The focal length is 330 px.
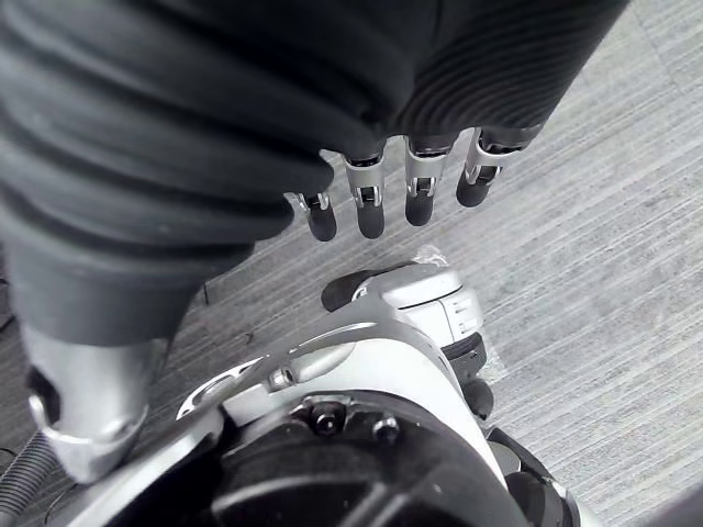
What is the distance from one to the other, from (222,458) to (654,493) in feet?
2.71

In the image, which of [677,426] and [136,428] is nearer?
[136,428]

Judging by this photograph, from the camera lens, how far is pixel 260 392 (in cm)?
9.3

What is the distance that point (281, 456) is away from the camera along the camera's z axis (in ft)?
0.26

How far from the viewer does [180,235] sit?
5.3 centimetres

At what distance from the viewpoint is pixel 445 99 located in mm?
84

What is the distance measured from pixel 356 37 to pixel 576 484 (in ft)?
2.54

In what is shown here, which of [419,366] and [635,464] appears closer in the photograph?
[419,366]

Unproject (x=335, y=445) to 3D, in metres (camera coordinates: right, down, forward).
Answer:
(-0.002, 0.042, 0.083)

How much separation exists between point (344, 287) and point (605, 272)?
446 millimetres

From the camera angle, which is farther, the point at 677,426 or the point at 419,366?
the point at 677,426

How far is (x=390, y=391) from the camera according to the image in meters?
0.11

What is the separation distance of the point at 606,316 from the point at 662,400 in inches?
6.95

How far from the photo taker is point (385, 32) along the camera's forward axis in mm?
54

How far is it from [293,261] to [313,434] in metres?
0.54

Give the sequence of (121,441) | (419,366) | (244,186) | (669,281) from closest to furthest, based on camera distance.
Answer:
(244,186) < (121,441) < (419,366) < (669,281)

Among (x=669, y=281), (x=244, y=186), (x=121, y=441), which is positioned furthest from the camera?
(x=669, y=281)

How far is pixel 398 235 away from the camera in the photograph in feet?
1.92

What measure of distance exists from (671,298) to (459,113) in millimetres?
707

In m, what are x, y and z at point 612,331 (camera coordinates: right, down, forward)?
(0.459, 0.092, 0.566)

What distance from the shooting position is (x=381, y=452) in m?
0.08

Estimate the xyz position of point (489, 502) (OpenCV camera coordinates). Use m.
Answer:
(0.036, 0.056, 0.083)

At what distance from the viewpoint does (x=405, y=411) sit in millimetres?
97
